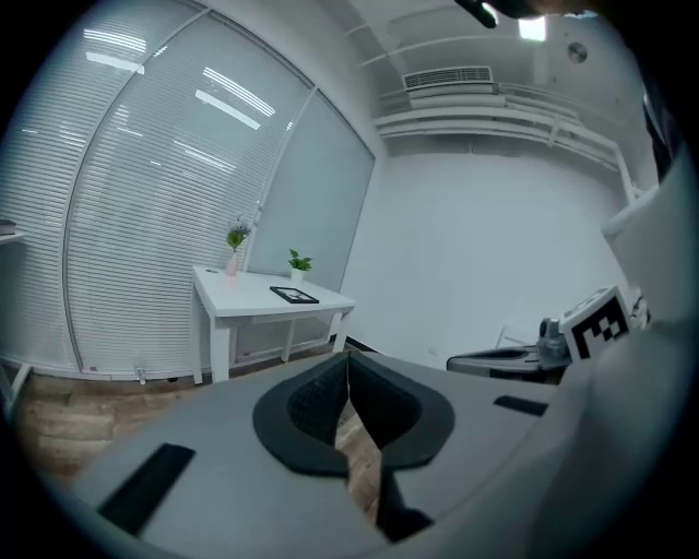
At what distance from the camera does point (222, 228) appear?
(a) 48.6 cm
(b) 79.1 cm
(b) 79.1 cm
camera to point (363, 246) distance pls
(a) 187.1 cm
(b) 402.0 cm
(a) 187.1 cm
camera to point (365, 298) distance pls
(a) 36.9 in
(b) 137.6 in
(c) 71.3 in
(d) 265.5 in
(c) 71.3 in
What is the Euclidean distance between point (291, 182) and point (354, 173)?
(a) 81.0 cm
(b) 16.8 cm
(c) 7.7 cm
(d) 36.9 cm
(a) 81.0 cm
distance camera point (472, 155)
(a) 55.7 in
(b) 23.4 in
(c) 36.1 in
(a) 55.7 in
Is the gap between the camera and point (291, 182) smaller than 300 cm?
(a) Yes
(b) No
(a) Yes
